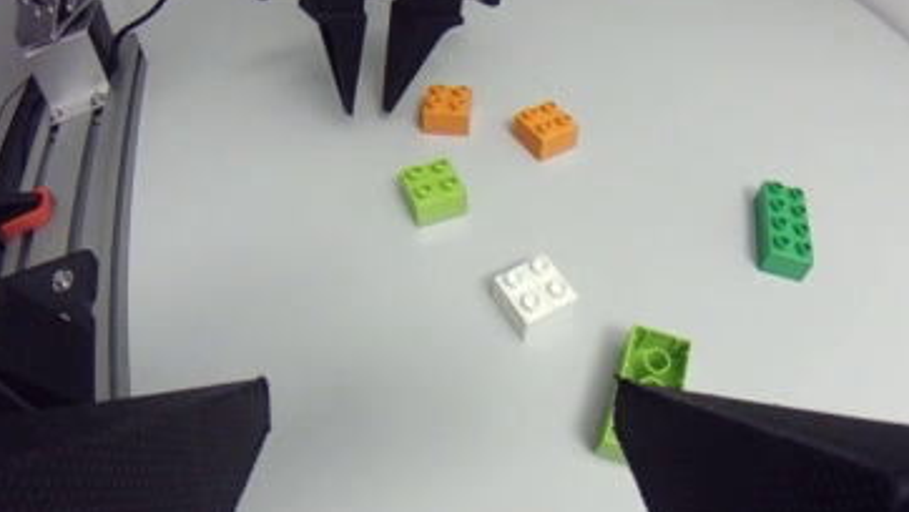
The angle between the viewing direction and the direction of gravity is 38 degrees.
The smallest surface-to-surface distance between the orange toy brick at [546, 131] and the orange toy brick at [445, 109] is 30 mm.
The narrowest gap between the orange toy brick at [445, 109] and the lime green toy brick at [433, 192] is 52 mm.
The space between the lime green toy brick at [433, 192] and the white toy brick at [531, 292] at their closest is 56 mm.
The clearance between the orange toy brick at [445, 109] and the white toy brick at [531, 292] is 125 mm.
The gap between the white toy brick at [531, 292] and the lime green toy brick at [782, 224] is 125 mm.
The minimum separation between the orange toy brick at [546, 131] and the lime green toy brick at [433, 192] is 61 mm.
